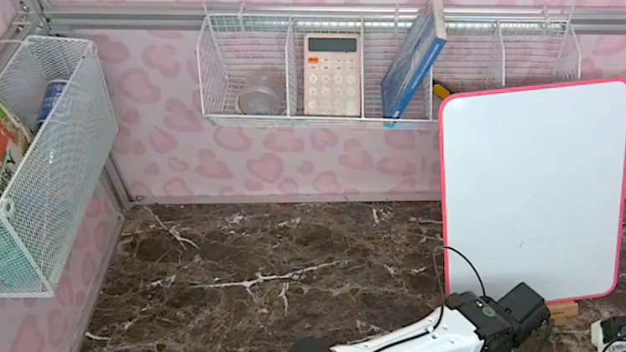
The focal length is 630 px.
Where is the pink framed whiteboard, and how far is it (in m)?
(534, 187), 0.913 m
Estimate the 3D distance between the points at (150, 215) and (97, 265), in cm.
13.4
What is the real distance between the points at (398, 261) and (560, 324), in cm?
30.3
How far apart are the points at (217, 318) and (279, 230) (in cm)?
21.5
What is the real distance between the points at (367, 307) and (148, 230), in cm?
46.3
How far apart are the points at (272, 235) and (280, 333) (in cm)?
22.0
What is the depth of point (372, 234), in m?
1.180
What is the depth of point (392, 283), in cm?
110.8
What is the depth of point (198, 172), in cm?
122.7
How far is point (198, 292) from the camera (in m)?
1.096
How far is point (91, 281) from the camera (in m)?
1.171
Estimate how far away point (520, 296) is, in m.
0.781
